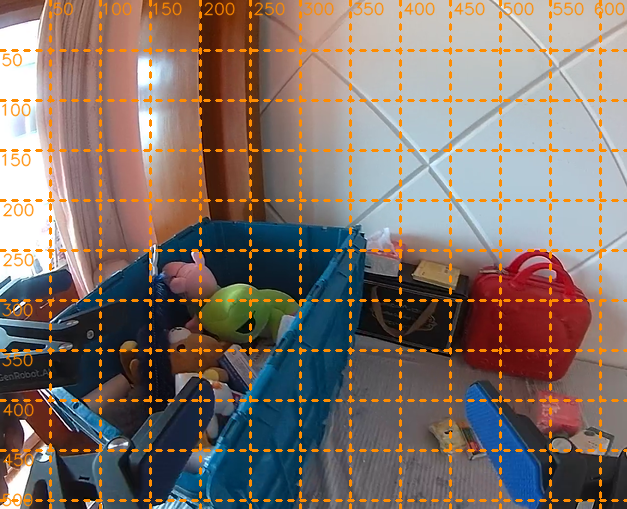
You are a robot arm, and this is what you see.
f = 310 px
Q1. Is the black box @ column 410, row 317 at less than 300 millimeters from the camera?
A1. no

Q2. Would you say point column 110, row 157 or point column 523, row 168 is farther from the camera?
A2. point column 110, row 157

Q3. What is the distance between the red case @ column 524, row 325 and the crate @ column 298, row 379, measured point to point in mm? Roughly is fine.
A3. roughly 506 millimeters

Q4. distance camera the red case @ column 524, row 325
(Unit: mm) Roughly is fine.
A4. roughly 513 millimeters

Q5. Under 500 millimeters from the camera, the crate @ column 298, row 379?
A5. yes

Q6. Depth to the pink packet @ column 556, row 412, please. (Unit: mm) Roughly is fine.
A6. roughly 412 millimeters

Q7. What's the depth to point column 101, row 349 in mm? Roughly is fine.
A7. roughly 434 millimeters

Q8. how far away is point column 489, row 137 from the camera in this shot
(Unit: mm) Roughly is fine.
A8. roughly 569 millimeters

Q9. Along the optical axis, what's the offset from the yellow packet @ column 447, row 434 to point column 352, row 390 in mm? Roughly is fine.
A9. roughly 159 millimeters

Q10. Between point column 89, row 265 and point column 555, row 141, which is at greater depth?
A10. point column 89, row 265

